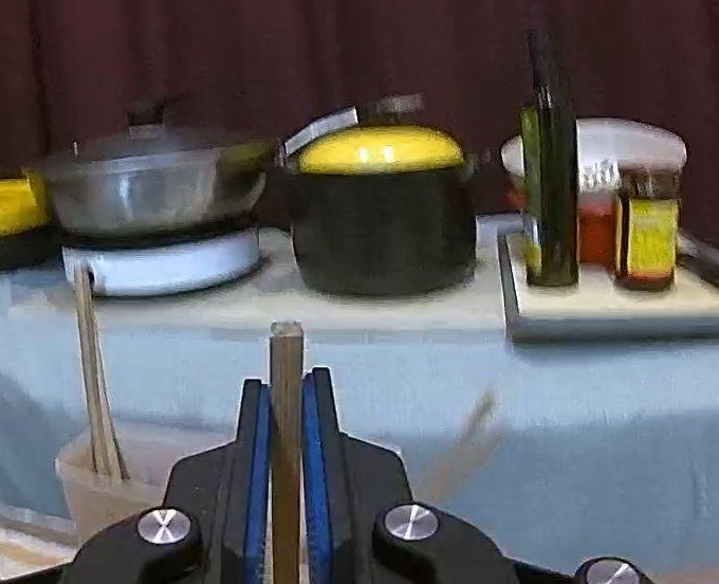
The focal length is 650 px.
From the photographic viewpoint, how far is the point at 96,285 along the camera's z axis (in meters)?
0.691

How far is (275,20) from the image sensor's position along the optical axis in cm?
99.4

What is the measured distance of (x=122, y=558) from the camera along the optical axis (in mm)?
70

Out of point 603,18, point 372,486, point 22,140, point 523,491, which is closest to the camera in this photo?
point 372,486

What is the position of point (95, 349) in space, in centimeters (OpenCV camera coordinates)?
(-16.0, 3.7, 37.5)

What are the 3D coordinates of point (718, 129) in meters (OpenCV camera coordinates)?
(0.562, -0.235, 0.873)

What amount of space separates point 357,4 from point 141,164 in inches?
20.72

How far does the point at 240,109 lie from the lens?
1048mm

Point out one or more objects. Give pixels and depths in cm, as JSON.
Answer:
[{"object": "jar", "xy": [647, 229], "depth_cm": 59.0}, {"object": "lidded wok", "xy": [153, 185], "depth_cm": 65.7}, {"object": "yellow lid", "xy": [382, 150], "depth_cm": 65.8}, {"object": "pale translucent container", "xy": [105, 494], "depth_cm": 31.3}, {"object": "oil bottle", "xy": [549, 180], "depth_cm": 61.9}]

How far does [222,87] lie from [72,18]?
0.312 metres

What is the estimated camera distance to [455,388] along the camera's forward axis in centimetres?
55.7

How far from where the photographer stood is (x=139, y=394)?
0.601 metres

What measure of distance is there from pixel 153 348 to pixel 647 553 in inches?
20.41

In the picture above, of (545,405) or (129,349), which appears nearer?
(545,405)

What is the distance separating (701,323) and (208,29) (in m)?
0.886

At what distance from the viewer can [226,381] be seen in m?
0.603

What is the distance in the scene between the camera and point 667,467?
1.625ft

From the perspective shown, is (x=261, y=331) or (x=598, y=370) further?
(x=261, y=331)
